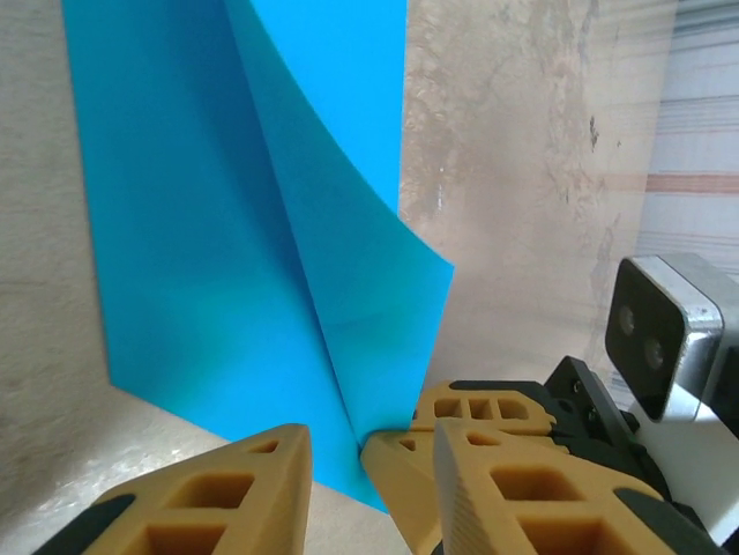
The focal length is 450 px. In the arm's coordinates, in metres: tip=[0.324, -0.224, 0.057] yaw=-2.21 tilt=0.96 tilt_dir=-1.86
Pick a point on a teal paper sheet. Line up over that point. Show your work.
Teal paper sheet: pixel (270, 295)
Spot straight below the gripper: (245, 389)
Gap right in the picture ≈ 0.009 m
Gap up in the picture ≈ 0.024 m
Picture right, in the arm's axes = (cos(yaw), sin(yaw)) = (cos(-2.21), sin(-2.21)) = (-0.597, -0.803)
Picture up, in the arm's axes = (-sin(yaw), cos(yaw)) = (0.803, -0.597)
Move = gap right * picture right + gap up * picture up = 0.009 * (-0.597, -0.803) + 0.024 * (0.803, -0.597) = (0.014, -0.022) m
Target = tip + move = (0.324, -0.224) + (0.014, -0.022) = (0.338, -0.246) m
Length of the move = sqrt(0.014^2 + (-0.022)^2) = 0.026 m
Lined up to begin with (within 0.02 m)? 0.026 >= 0.02, so no
